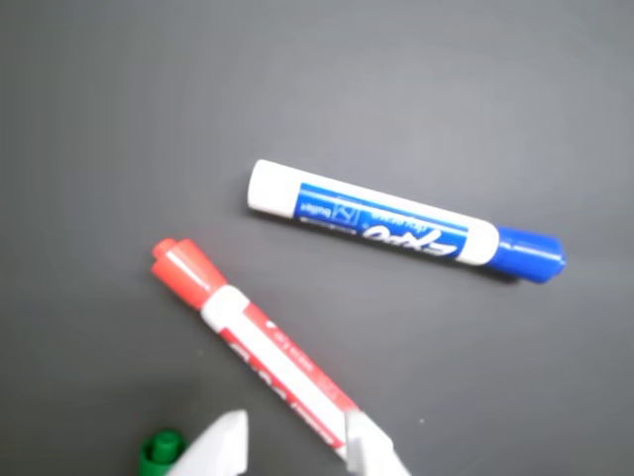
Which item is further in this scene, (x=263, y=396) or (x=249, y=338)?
(x=263, y=396)

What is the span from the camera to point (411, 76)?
0.136 metres

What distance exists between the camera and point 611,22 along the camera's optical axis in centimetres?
13.2

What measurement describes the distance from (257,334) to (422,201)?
8.4cm

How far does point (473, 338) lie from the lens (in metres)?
0.145

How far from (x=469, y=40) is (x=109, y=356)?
0.196 meters

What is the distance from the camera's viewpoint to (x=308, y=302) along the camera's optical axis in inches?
5.69

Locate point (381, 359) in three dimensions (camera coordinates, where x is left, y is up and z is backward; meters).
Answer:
(-0.028, -0.049, -0.146)

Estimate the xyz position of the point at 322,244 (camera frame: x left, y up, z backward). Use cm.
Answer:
(-0.3, -0.1, -14.3)

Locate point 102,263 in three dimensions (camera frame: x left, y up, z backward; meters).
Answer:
(0.089, -0.008, -0.145)

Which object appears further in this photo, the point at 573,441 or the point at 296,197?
the point at 573,441

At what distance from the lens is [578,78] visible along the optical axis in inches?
5.30

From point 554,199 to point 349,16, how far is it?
109mm

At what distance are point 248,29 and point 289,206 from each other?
0.239 feet

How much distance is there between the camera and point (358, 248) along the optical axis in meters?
0.142

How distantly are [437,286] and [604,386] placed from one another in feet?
0.281

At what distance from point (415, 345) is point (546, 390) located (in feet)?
0.195

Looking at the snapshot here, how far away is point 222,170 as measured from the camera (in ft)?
0.461

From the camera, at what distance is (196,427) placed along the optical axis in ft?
0.493

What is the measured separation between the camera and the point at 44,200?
0.143 m
